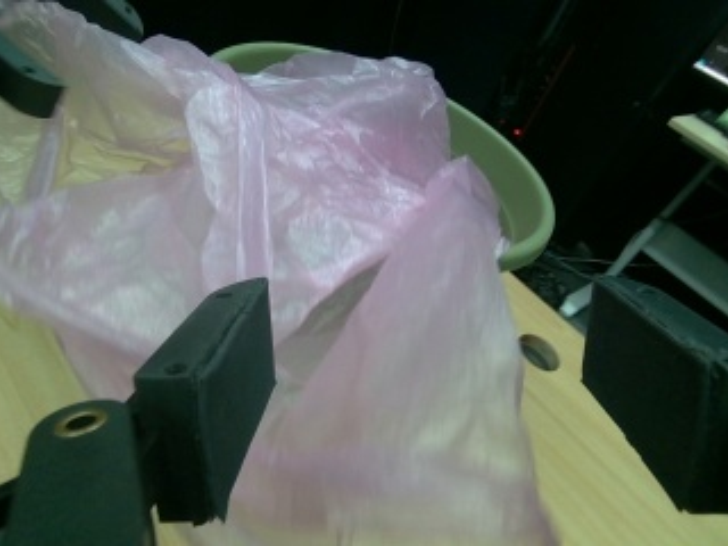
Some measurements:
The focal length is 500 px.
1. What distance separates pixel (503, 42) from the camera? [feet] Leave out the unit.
4.9
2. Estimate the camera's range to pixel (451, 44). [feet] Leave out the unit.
5.1
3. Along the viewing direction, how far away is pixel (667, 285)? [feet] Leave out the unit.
6.3
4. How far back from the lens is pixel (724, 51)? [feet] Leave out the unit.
4.8
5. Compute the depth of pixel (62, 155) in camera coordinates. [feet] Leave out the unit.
0.7
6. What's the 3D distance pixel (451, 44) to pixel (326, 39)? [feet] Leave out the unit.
1.3
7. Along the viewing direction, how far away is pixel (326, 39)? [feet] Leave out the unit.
5.1
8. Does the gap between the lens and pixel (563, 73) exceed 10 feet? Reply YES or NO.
NO
